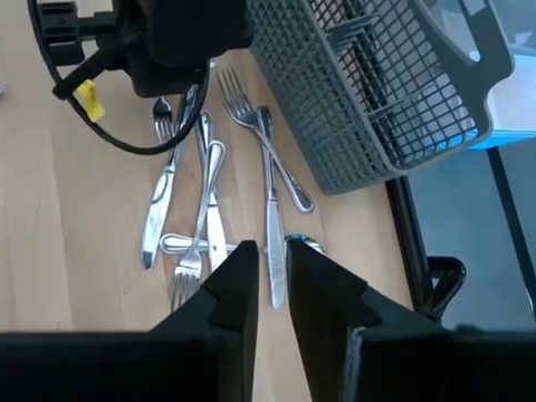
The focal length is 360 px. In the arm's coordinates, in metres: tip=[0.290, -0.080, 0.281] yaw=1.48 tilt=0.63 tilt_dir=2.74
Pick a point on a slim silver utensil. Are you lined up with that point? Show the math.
Slim silver utensil: at (188, 271)
Where the gripper would land if lowered straight down: (187, 278)
Gap right in the image: about 0.000 m
Gap up in the image: about 0.007 m
Image right, in the arm's axes = (cos(yaw), sin(yaw)) = (cos(1.48), sin(1.48)) = (0.091, 0.996)
Image up, in the arm's axes = (-sin(yaw), cos(yaw)) = (-0.996, 0.091)
Move = gap right * image right + gap up * image up = 0.000 * (0.091, 0.996) + 0.007 * (-0.996, 0.091) = (-0.007, 0.001) m
Target = tip + move = (0.290, -0.080) + (-0.007, 0.001) = (0.283, -0.079) m
Distance to move = sqrt((-0.007)^2 + 0.001^2) = 0.007 m
Lined up (within 0.02 m)? 0.007 < 0.02, so yes
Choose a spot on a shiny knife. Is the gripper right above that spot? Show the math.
Shiny knife: at (275, 228)
Where the gripper would land if lowered straight down: (187, 278)
Gap right in the image: about 0.095 m
Gap up in the image: about 0.057 m
Image right, in the arm's axes = (cos(yaw), sin(yaw)) = (cos(1.48), sin(1.48)) = (0.091, 0.996)
Image up, in the arm's axes = (-sin(yaw), cos(yaw)) = (-0.996, 0.091)
Move = gap right * image right + gap up * image up = 0.095 * (0.091, 0.996) + 0.057 * (-0.996, 0.091) = (-0.048, 0.100) m
Target = tip + move = (0.290, -0.080) + (-0.048, 0.100) = (0.242, 0.020) m
Distance to move = sqrt((-0.048)^2 + 0.100^2) = 0.111 m
Lined up (within 0.02 m)? 0.111 >= 0.02, so no
